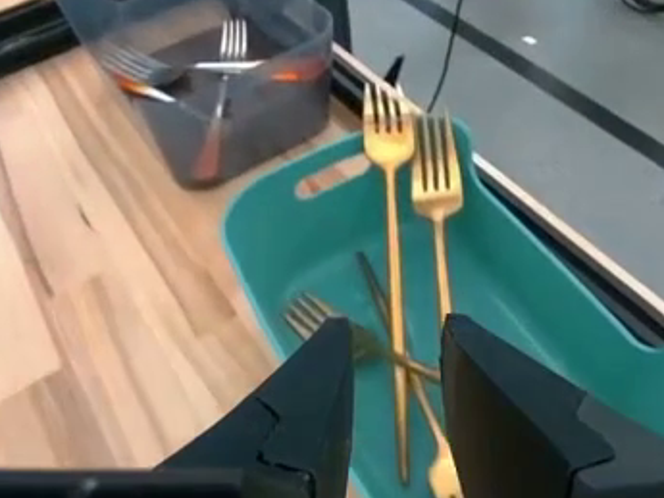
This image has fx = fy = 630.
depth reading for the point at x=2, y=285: 15.5 inches
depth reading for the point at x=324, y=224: 13.7 inches
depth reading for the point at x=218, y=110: 14.9 inches
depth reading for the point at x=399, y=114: 13.3 inches
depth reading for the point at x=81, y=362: 14.0 inches
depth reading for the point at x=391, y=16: 79.3 inches
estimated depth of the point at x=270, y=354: 13.7 inches
